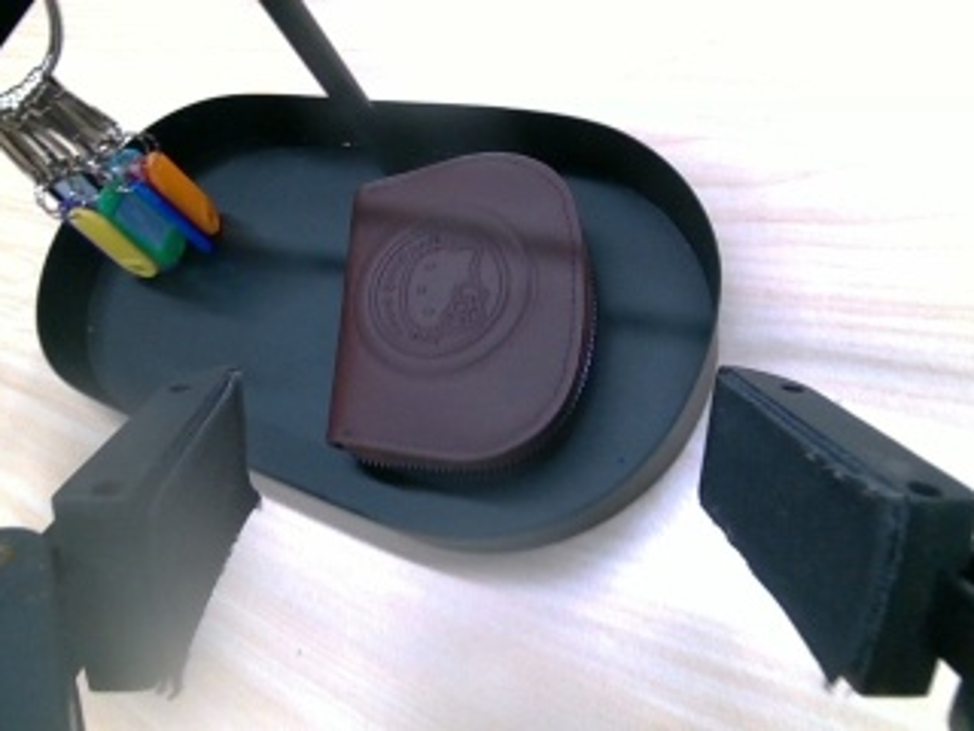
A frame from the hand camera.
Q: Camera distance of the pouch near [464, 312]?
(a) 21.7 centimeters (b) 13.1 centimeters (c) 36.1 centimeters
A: a
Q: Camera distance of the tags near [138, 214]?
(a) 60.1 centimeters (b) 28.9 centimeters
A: b
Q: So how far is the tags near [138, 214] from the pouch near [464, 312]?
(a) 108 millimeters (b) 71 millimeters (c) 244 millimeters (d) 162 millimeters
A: d
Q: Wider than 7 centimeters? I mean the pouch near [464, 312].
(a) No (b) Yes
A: b
